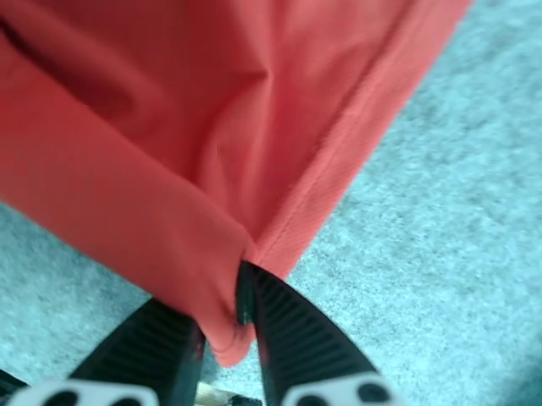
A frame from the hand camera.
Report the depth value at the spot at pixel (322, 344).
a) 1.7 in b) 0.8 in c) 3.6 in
c
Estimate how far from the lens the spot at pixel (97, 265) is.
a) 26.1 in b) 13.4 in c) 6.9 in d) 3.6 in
c
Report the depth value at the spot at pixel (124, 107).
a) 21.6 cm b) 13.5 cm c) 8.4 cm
b
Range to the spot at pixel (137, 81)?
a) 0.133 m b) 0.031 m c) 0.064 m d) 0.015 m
a
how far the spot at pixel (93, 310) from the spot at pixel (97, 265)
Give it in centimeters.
2.5 cm
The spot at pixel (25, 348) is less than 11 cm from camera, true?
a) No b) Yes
a
